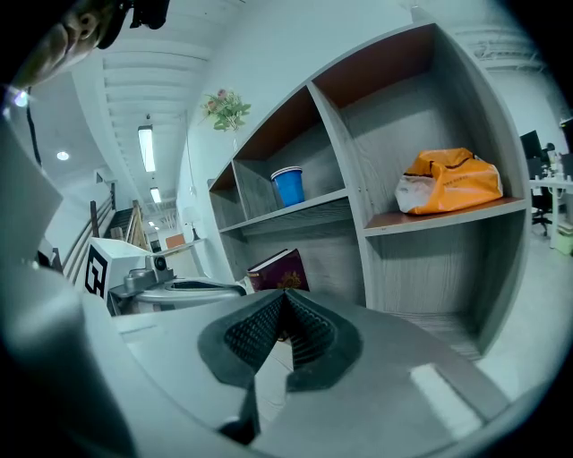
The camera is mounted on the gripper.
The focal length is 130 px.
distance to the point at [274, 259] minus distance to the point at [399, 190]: 6.5 in
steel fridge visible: Nope
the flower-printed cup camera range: Not in the image
